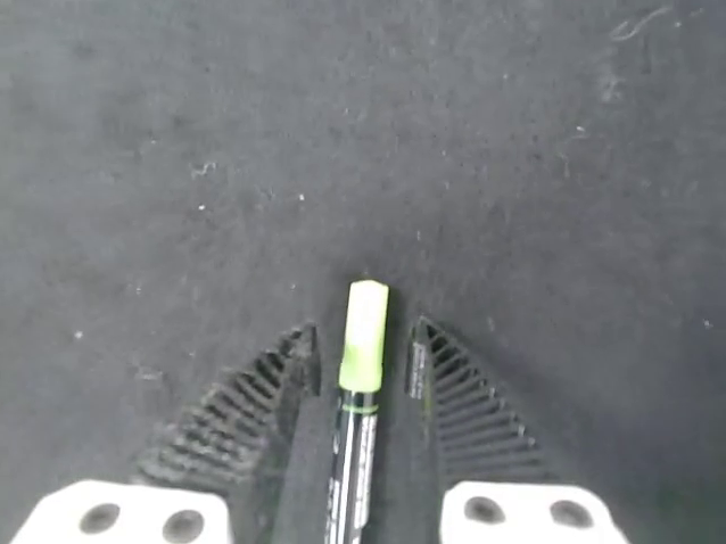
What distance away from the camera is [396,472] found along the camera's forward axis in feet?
0.45

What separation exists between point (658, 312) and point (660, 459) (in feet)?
0.13

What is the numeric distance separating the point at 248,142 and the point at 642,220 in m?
0.09

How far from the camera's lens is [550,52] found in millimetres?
114

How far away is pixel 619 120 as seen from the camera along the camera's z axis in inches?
4.55

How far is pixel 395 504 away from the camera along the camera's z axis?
13.8cm

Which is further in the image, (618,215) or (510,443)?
(618,215)

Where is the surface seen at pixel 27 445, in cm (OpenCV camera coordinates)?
(-9.2, 4.8, 14.1)

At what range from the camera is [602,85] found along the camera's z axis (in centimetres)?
11.4

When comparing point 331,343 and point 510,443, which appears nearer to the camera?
point 510,443

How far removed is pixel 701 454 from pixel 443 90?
0.11 m

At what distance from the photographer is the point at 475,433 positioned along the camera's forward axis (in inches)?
3.70

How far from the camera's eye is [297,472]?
138 mm

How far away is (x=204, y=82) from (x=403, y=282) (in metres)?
0.07

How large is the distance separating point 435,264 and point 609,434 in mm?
62

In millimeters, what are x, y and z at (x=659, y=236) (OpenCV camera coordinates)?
(68, -8, 121)

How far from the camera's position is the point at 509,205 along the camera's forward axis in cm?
12.0

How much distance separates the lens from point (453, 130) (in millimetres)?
118

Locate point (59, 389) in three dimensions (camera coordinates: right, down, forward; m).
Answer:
(-0.081, 0.031, 0.137)

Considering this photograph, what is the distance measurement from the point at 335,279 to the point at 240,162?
3.6 cm

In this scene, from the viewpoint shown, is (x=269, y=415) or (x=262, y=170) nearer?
(x=269, y=415)
